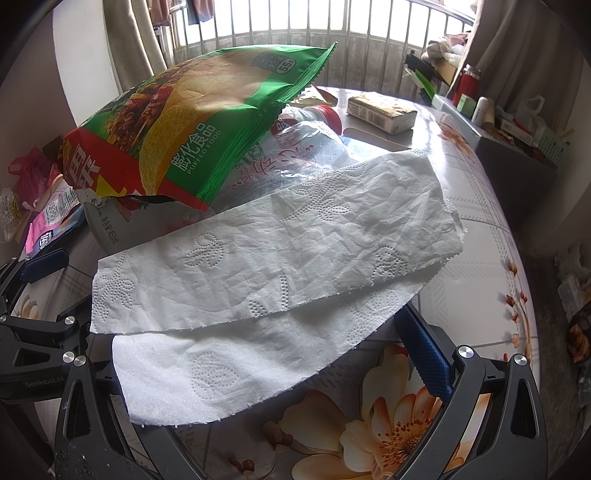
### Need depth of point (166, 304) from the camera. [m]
0.069

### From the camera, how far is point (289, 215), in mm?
86

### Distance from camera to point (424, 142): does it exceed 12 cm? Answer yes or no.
Yes.

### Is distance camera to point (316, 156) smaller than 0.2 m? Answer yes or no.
Yes.

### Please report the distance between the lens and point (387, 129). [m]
0.210

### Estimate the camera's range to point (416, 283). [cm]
8.2

